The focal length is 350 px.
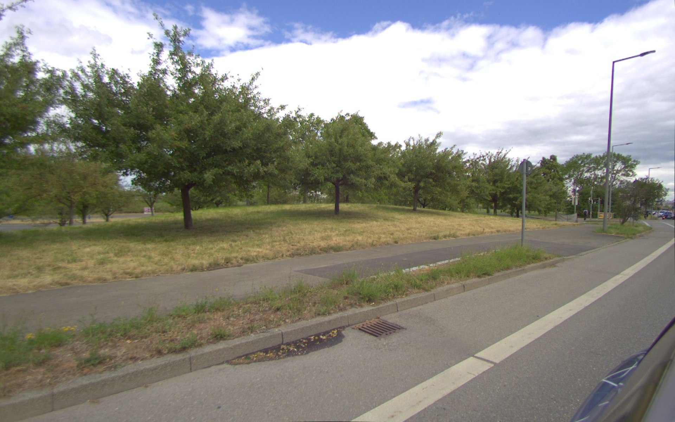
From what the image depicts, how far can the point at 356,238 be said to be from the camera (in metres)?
11.9

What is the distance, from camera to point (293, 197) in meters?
49.5

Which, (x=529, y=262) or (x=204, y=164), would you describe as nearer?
(x=529, y=262)

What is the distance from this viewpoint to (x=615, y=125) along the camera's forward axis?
21.1 m

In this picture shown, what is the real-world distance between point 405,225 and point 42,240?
44.2 feet

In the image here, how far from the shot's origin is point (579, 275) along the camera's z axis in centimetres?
796

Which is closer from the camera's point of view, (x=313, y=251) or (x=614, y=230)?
(x=313, y=251)

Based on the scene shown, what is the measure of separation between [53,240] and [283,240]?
626cm

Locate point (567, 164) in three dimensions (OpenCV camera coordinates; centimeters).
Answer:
(5092, -896, 7563)

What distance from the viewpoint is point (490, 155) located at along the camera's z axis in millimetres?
35432

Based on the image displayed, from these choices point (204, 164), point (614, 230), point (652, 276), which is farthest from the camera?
point (614, 230)

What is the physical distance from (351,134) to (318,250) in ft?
23.8

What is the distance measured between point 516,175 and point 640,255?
2238 centimetres

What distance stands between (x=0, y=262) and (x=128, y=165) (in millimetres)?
3721

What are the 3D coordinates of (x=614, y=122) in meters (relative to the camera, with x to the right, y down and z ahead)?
(17.05, -4.94, 21.11)

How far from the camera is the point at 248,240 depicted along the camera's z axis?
1034 cm

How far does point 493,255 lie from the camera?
880cm

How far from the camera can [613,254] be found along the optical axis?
1151 centimetres

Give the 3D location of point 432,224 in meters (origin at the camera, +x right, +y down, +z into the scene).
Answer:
(5.04, 0.86, 17.59)

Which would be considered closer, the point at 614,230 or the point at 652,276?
the point at 652,276

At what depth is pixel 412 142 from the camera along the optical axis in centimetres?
2520

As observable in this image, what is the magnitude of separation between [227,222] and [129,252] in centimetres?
672

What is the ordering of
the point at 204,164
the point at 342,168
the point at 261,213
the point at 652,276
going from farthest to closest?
the point at 261,213 → the point at 342,168 → the point at 204,164 → the point at 652,276
